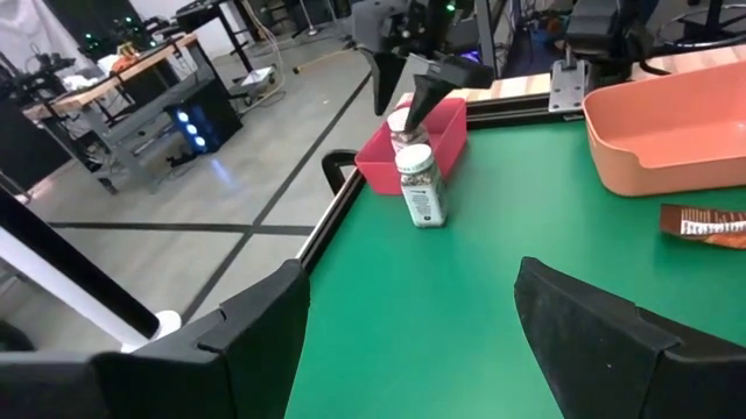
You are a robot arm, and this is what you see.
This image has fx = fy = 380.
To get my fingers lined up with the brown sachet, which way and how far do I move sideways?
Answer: Right by 30.9 centimetres
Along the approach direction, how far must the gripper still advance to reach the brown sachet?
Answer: Approximately 23.6 centimetres
